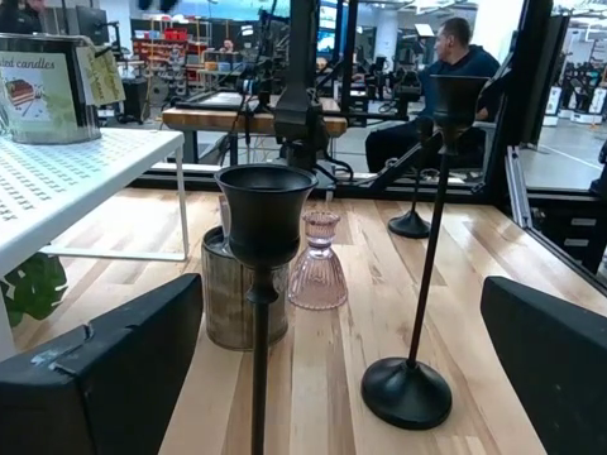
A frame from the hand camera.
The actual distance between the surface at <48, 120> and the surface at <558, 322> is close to 423mm.
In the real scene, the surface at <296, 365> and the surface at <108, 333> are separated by 290mm, point to point.
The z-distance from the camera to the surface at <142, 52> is 3378mm.
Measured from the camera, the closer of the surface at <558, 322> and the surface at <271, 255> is the surface at <558, 322>.
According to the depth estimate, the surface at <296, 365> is 342mm from the camera.
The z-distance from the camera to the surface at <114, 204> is 678mm.
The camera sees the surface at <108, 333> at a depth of 71mm.
